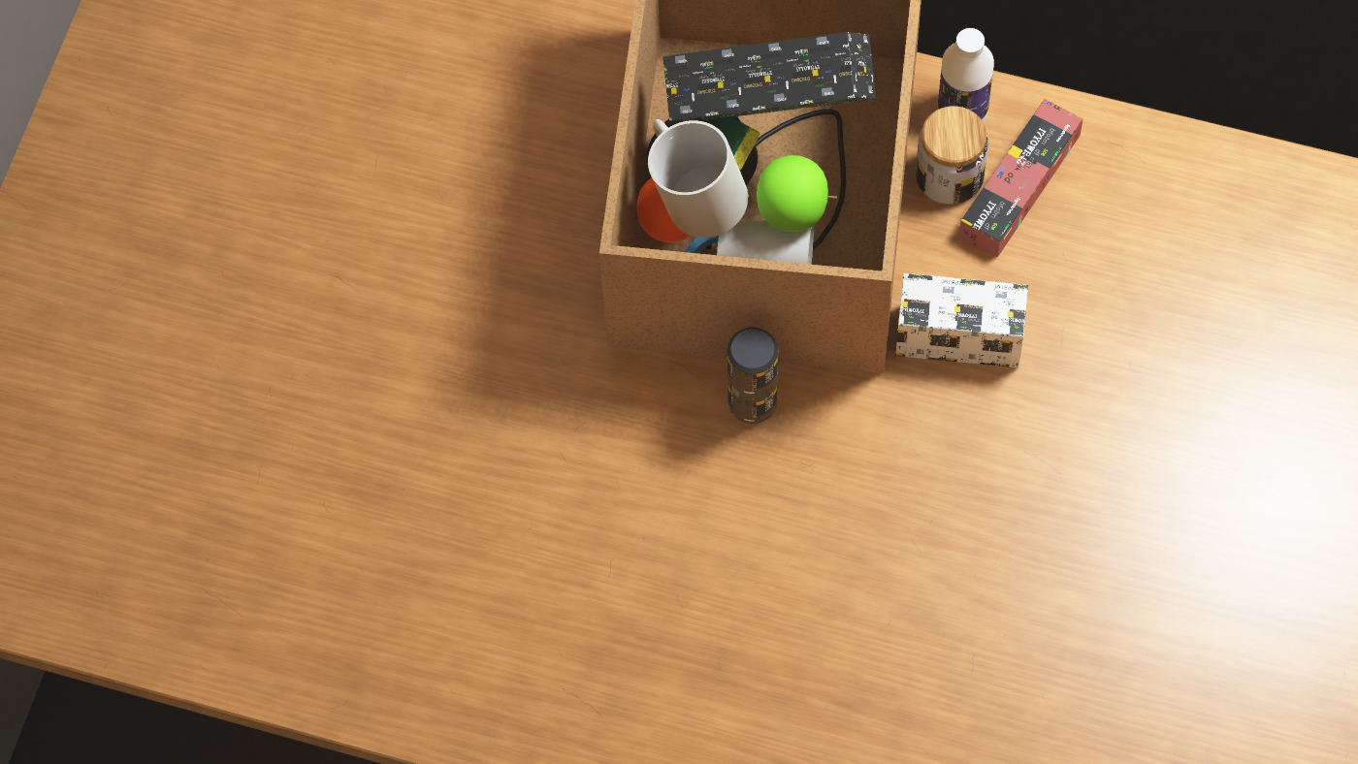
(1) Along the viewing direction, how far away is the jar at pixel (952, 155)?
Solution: About 3.63 metres.
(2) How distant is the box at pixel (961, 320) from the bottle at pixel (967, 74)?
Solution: ~0.28 metres
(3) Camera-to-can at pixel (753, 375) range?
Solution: About 3.49 metres.
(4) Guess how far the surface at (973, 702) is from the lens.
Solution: Close to 3.47 metres.
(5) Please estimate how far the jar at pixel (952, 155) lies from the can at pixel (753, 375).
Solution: roughly 0.35 metres
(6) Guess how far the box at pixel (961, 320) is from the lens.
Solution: Somewhere near 3.56 metres.
